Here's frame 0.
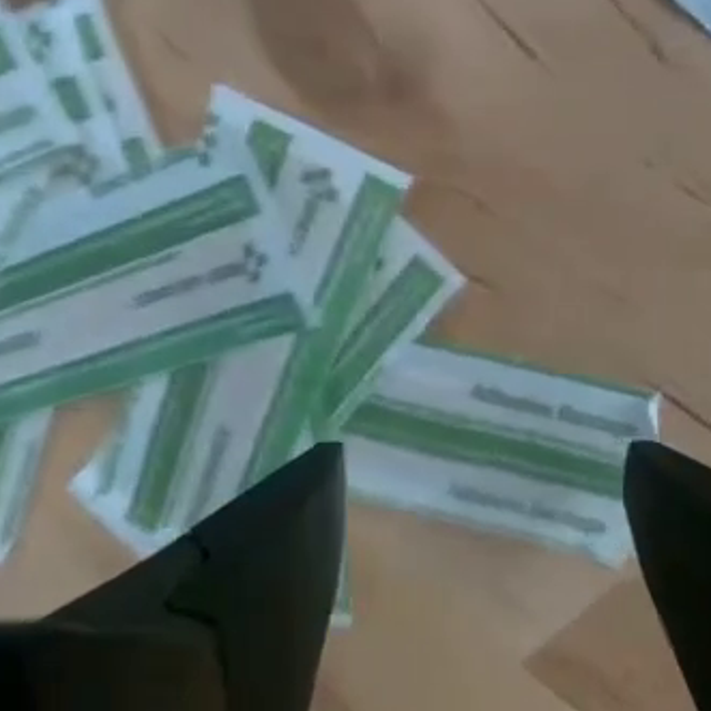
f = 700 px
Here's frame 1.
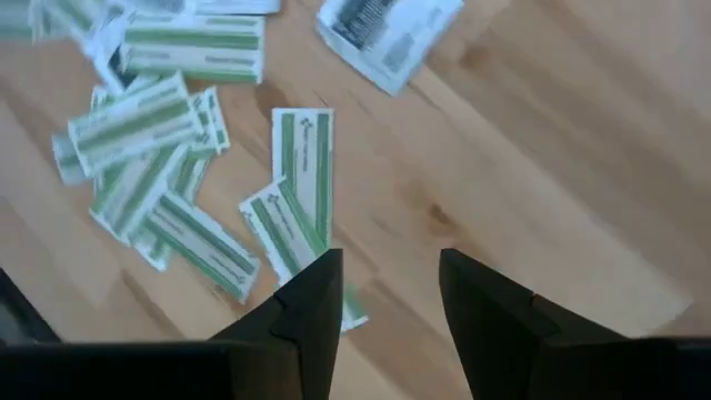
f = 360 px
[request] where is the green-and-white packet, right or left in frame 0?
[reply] right
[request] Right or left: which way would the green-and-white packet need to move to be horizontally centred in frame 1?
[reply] right
